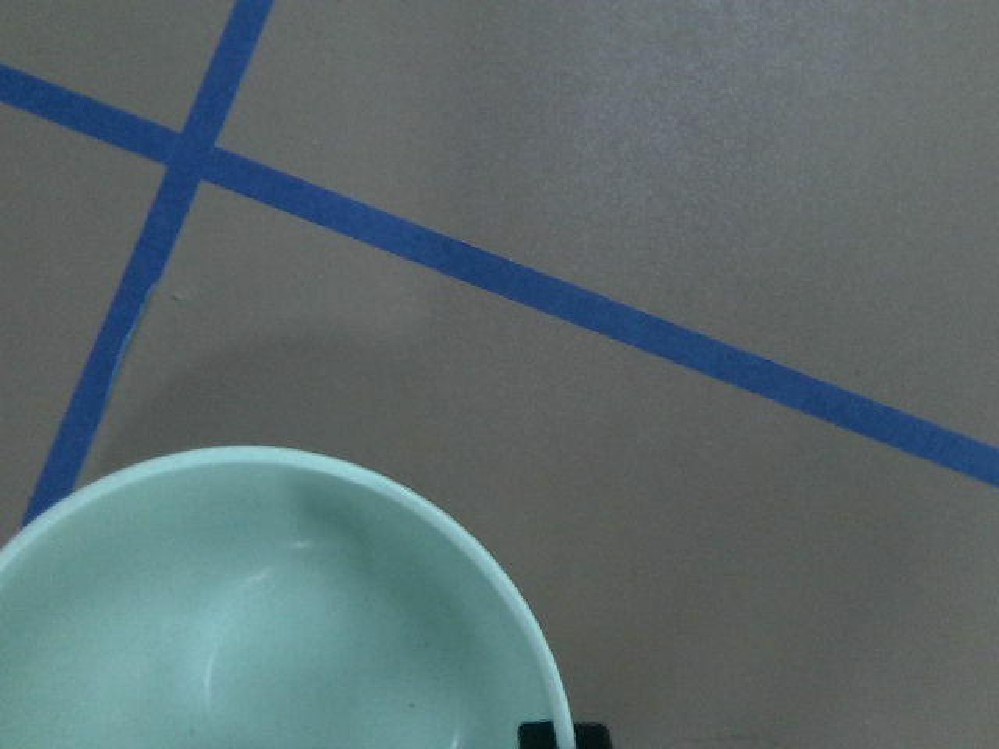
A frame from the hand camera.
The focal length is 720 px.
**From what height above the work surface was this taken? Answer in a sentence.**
The camera is at 206 mm.

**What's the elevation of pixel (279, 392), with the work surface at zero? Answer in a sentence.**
It's 0 mm up.

